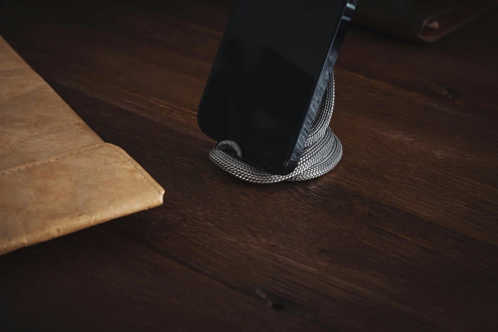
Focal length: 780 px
The coiled metal chain has a width of 8.3 centimeters.
Measured from the camera, the coiled metal chain is 54.8 centimeters away.
